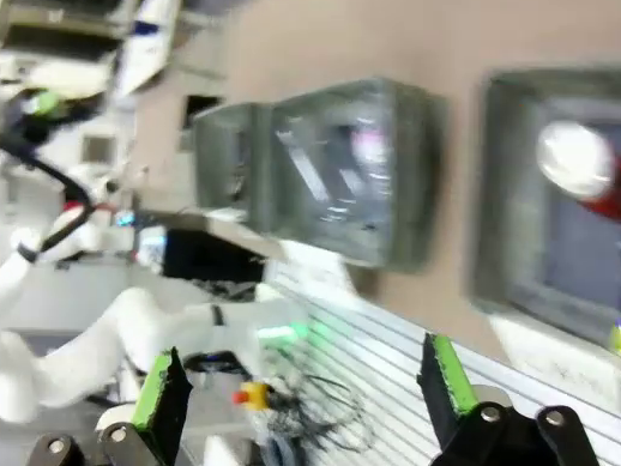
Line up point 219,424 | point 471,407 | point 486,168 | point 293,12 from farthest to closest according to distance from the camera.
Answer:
point 219,424, point 293,12, point 486,168, point 471,407

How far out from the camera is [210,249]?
2006 millimetres

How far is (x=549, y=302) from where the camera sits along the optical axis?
0.381 metres

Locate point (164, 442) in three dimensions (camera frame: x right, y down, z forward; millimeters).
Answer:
(-40, 58, 107)

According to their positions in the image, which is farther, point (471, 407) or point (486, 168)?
point (486, 168)

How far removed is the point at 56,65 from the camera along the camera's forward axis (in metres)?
4.611

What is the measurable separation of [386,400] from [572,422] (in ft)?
2.357

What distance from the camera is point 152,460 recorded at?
8.6 cm

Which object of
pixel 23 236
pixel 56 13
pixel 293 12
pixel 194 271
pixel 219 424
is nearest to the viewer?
pixel 23 236

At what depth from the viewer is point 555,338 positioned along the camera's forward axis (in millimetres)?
308

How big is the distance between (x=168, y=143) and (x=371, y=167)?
1.654 m

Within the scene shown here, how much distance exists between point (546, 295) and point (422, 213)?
181mm

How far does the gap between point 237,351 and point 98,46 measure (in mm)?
5305

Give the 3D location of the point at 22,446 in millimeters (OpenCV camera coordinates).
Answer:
(-2480, 1834, 2864)

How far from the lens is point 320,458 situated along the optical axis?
895 millimetres

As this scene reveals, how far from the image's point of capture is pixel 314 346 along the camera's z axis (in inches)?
37.57

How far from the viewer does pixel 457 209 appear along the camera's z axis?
19.63 inches

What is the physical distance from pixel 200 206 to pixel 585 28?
33.00 inches

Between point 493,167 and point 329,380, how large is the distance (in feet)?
2.013

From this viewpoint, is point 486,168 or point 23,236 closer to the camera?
point 486,168

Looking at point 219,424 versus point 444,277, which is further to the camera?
point 219,424

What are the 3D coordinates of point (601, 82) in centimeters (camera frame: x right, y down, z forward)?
(23.7, -12.4, 28.6)

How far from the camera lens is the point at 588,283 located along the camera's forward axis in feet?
1.158
